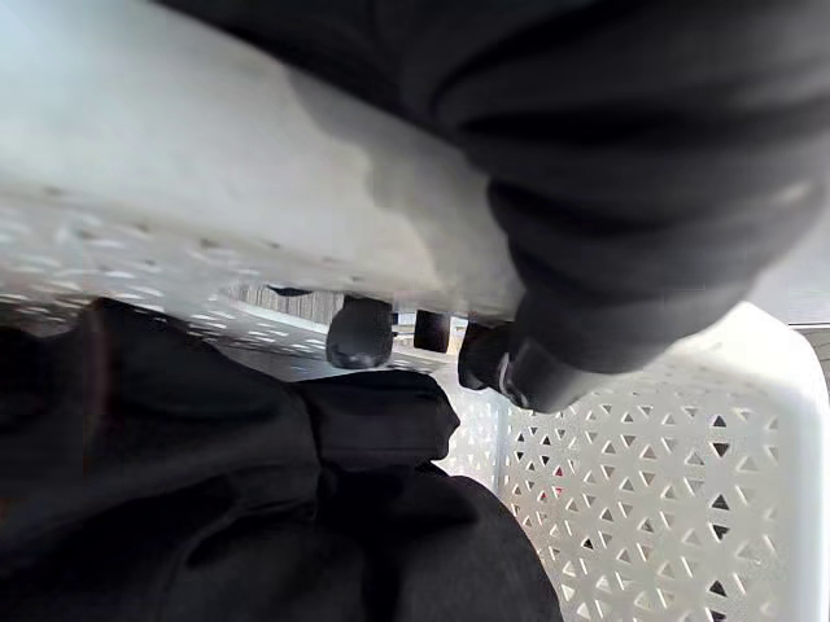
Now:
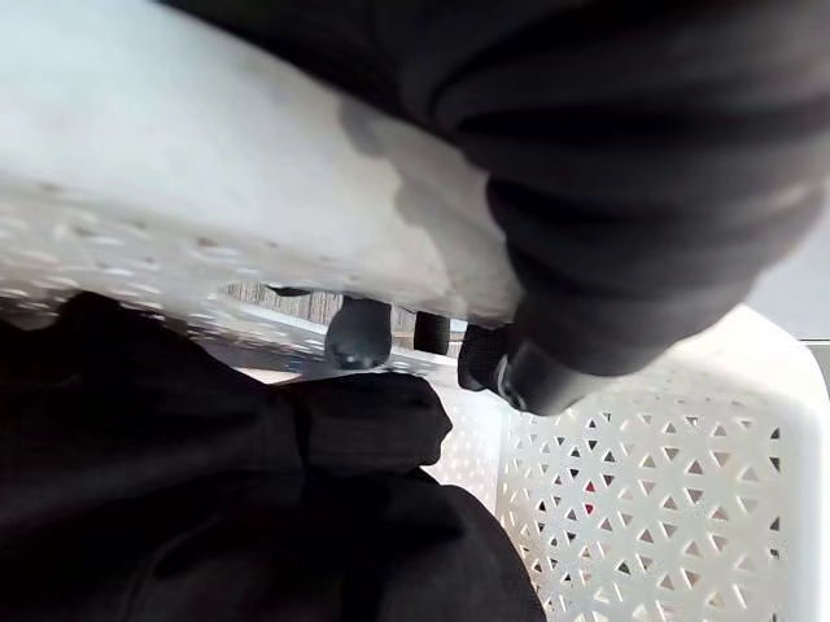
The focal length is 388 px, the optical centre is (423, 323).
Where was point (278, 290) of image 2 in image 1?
on the gripper
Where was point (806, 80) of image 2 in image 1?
on the gripper
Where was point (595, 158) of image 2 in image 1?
on the gripper
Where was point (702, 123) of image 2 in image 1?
on the gripper
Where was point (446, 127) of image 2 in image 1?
on the gripper
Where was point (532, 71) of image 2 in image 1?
on the gripper
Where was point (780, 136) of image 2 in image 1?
on the gripper
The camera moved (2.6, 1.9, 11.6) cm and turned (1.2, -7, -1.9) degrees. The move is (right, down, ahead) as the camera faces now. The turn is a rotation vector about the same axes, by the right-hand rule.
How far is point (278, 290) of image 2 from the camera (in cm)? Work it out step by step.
In image 1: it moves with the camera, so can't triangulate
Estimated depth: about 9.2 cm
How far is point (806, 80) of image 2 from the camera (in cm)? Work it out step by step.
In image 1: it moves with the camera, so can't triangulate
Estimated depth: about 3.8 cm
